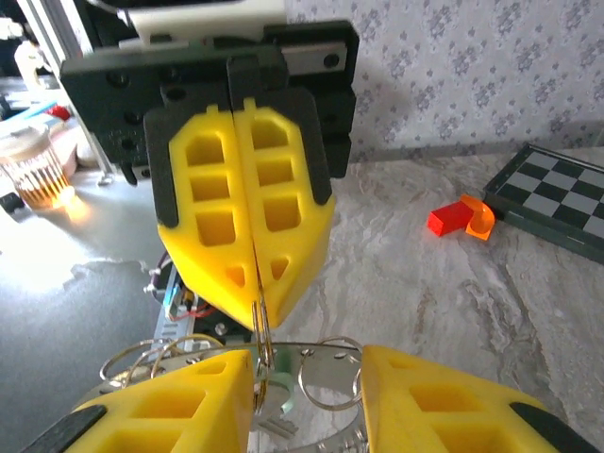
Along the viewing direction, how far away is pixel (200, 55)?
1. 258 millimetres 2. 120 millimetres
2
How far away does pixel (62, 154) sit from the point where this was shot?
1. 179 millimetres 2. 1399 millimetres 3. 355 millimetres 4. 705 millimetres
4
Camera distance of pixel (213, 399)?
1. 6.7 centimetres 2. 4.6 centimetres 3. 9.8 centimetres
1
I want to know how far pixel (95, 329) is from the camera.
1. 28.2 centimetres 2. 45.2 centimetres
2
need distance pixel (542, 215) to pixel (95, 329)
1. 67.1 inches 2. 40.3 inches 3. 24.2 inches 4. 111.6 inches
3
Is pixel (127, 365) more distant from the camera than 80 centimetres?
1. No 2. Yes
1
